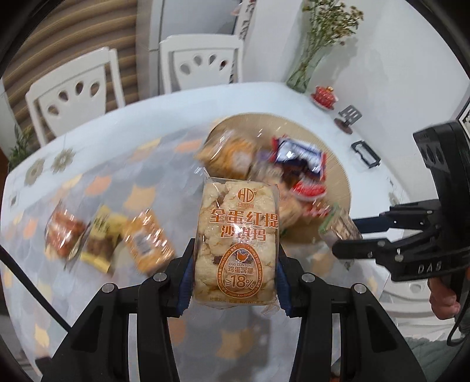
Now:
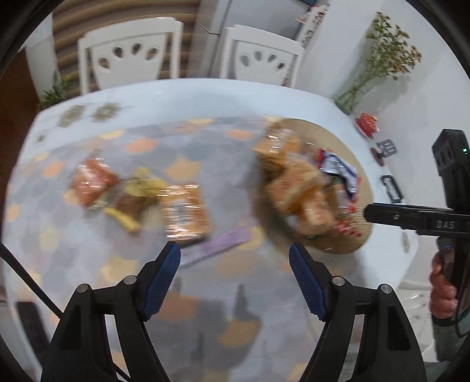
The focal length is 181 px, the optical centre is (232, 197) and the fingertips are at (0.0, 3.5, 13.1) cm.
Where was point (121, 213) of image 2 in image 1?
[95, 257]
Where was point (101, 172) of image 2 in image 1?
[69, 222]
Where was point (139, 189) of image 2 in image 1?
[103, 230]
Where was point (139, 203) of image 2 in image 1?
[106, 243]
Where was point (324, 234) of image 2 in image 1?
[295, 224]
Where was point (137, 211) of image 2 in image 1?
[108, 250]
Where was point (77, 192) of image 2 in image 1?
[54, 246]
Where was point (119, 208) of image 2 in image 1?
[92, 252]
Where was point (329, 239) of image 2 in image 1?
[302, 228]
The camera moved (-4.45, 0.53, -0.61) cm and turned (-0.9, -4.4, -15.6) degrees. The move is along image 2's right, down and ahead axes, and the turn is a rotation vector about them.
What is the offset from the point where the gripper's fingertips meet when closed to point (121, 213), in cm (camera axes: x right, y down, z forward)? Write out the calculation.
Same point in image 1: (95, 257)
Lens distortion: too large to triangulate
Depth ≈ 21.6 cm
Right of the camera ≈ -15.4 cm
Down from the camera ≈ 2.3 cm
Offset = (right, down, depth) - fingertips = (-15.4, 2.3, 21.6) - (0.0, 3.5, 13.1) = (-15.4, -1.2, 8.5) cm
Is that point where the fingertips would close? no
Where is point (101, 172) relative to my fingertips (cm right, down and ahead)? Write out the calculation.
Same point in image 1: (69, 222)
Lens distortion: too large to triangulate
Depth ≈ 21.5 cm
Right of the camera ≈ -19.5 cm
Down from the camera ≈ -3.8 cm
Offset = (right, down, depth) - fingertips = (-19.5, -3.8, 21.5) - (0.0, 3.5, 13.1) = (-19.5, -7.3, 8.4) cm
Is that point where the fingertips would close? no
